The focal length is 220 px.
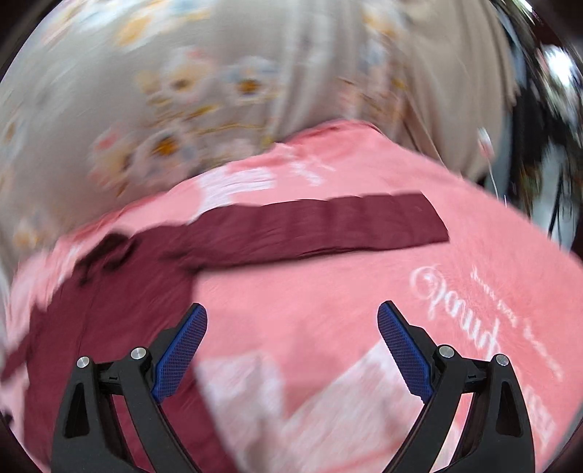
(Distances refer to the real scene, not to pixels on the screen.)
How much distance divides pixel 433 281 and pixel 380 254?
2.98 inches

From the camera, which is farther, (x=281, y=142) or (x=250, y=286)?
(x=281, y=142)

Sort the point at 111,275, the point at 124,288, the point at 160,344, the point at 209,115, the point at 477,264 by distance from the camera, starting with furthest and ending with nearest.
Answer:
the point at 209,115 → the point at 111,275 → the point at 124,288 → the point at 477,264 → the point at 160,344

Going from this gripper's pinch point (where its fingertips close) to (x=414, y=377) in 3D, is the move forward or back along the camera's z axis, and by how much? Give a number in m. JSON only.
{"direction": "back", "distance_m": 0.063}

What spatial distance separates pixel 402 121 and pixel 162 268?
79.8 cm

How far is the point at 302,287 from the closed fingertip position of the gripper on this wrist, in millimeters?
125

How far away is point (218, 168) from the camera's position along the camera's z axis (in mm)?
621

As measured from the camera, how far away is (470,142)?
1.938 ft

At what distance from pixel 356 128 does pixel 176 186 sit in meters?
0.58

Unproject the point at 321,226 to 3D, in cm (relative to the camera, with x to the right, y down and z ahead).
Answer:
(4.1, -2.5, 32.6)

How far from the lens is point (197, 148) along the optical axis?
23.30 inches

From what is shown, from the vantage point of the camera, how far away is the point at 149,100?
41.0cm

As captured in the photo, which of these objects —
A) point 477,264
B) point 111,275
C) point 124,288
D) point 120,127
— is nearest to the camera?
point 477,264

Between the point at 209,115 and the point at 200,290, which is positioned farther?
the point at 209,115

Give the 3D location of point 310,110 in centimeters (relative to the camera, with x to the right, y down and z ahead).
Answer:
(5.4, -41.6, 61.1)

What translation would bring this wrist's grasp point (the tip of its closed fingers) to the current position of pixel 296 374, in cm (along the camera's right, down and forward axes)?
(0.2, 7.8, 4.6)

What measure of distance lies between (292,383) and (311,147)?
0.62 m

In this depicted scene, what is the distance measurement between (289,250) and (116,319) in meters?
0.28

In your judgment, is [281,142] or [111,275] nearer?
[111,275]

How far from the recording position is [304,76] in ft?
1.77

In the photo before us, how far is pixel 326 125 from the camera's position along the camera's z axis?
24.90 inches

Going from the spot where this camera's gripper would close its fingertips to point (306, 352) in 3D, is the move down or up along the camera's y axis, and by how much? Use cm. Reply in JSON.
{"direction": "down", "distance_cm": 6.3}

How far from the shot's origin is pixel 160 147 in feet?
1.69

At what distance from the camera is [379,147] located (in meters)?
0.56

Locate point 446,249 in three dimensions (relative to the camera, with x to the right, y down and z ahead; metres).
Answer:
(0.202, 0.007, 0.247)

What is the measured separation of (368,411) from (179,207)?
556mm

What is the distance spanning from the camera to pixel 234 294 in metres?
0.27
